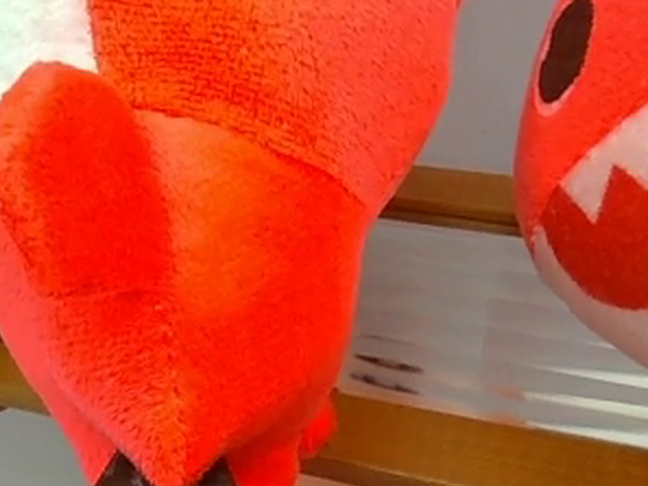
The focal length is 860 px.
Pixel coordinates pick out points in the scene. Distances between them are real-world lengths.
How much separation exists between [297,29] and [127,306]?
0.163ft

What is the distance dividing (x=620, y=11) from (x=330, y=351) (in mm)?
81

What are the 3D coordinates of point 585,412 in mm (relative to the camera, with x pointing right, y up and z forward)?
(61, -40, 206)

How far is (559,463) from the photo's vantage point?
19.1 centimetres

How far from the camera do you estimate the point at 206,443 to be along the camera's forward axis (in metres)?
0.119

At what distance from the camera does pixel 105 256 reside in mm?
116

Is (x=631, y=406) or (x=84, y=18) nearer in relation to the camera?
(x=84, y=18)

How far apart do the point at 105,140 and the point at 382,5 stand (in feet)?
0.178

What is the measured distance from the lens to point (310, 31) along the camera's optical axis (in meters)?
0.136

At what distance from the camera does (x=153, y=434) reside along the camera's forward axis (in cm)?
11.7

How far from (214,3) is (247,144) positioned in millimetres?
21

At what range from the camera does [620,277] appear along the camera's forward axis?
0.166 m

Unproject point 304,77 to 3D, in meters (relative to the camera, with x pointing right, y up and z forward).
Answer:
(-0.003, 0.025, 0.136)

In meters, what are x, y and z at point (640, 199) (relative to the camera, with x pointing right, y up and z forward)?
(0.054, 0.007, 0.158)

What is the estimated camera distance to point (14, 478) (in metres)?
0.386

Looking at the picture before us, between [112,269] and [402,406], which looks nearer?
[112,269]

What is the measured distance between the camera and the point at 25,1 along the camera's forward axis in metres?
0.127

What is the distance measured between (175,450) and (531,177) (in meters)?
0.104

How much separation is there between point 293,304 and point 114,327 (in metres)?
0.029

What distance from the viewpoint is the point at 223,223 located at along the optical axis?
12.7 cm

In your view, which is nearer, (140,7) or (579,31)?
(140,7)

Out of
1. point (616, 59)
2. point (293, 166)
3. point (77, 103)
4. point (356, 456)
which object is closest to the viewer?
point (77, 103)

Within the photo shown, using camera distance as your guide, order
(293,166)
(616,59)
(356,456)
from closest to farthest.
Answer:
(293,166)
(616,59)
(356,456)
